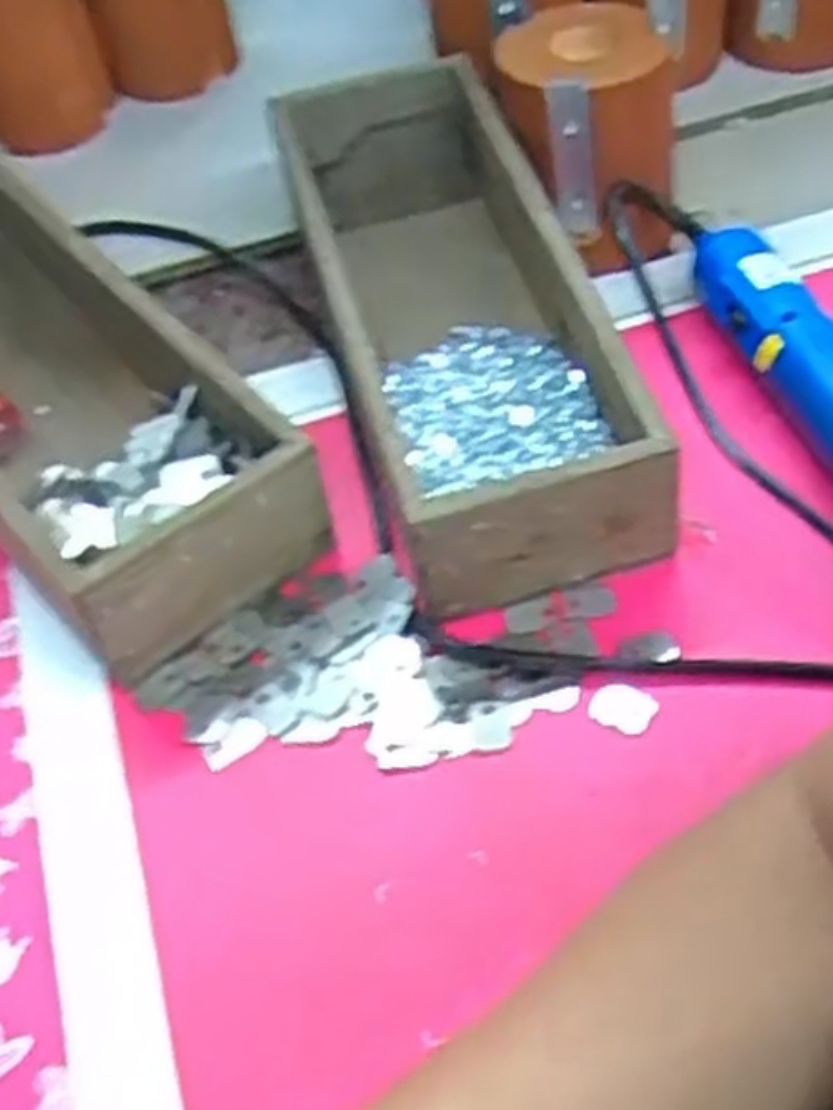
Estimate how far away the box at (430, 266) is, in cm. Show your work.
Endpoints: (399, 68), (567, 588)
True size ≈ 23.4 cm
Apparent size = √((567 - 399)² + (588 - 68)²) = 546 px
Focal length ≈ 1320 px
Depth = focal length · true size / apparent size = 1320 · 23.4 / 546 = 56.6 cm
